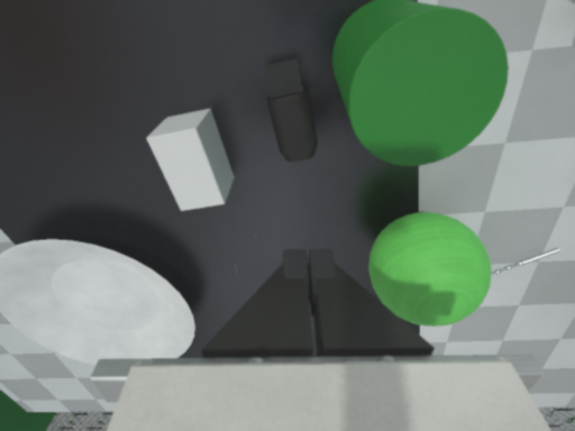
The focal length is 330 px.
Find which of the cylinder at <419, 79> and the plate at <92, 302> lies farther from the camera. Of the cylinder at <419, 79> and the plate at <92, 302>, the camera is farther from the plate.
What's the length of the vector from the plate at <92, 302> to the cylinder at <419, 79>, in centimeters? The Euclidean distance from the plate at <92, 302> to the cylinder at <419, 79> measures 29.1 centimetres.
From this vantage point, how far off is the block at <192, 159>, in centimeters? The distance from the camera to the block at <192, 159> is 16.4 centimetres.
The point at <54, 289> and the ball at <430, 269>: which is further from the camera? Looking at the point at <54, 289> and the ball at <430, 269>, the one further back is the point at <54, 289>.
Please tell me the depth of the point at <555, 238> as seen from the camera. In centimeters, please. Seen from the camera, the point at <555, 238> lies at a depth of 22.3 centimetres.
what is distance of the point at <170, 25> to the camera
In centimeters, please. The estimated depth of the point at <170, 25> from the camera is 15.7 centimetres.
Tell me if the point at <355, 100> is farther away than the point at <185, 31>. Nope.
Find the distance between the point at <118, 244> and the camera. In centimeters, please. The point at <118, 244> has a depth from the camera of 24.0 centimetres.
